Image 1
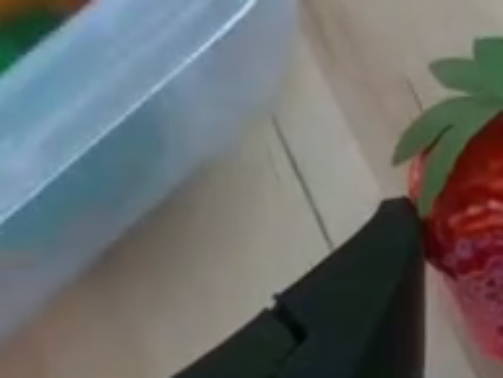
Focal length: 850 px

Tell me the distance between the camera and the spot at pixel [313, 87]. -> ~0.149 m
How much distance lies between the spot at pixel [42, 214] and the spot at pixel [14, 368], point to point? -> ~0.031 m
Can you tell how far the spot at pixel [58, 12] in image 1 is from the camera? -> ~0.133 m
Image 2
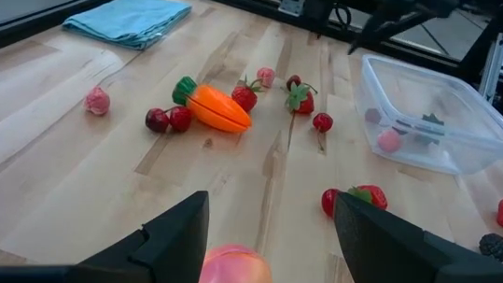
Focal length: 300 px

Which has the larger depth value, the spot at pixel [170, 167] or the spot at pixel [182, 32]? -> the spot at pixel [182, 32]
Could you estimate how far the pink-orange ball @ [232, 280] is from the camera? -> ~0.183 m
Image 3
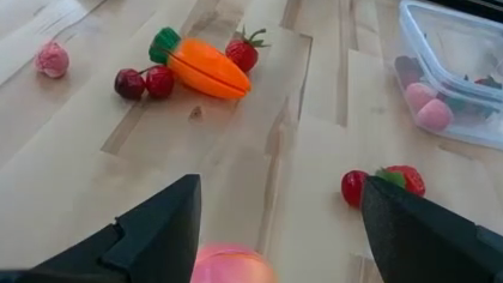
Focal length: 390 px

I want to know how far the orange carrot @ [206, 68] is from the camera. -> ~0.332 m
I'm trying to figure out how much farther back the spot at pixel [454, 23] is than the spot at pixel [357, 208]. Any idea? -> ~0.212 m
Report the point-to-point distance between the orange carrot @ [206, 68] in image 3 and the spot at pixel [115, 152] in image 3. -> ~0.105 m
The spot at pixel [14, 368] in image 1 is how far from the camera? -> ~0.154 m
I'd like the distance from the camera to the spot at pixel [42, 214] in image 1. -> ~0.138 m
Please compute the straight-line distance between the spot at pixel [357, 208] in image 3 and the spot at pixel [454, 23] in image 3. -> ~0.352 m
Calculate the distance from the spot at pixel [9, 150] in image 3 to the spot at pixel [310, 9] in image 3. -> ~0.428 m
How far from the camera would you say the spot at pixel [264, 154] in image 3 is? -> ~0.318 m
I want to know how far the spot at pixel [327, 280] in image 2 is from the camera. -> ~0.242 m
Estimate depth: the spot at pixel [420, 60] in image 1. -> ~0.144 m
